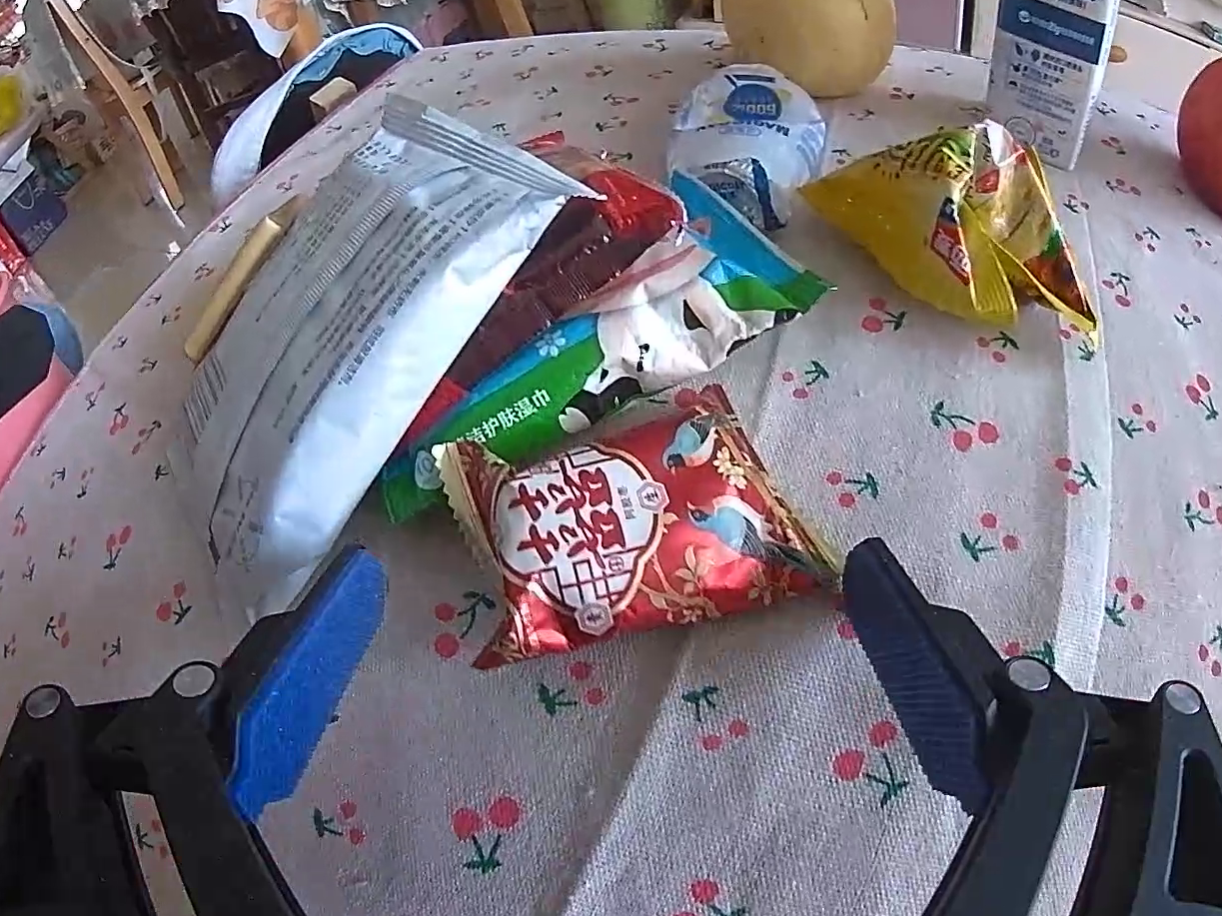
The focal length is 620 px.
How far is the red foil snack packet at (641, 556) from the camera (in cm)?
12.2
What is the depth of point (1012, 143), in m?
0.13
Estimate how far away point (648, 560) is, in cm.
10.9
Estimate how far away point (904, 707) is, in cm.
7.8
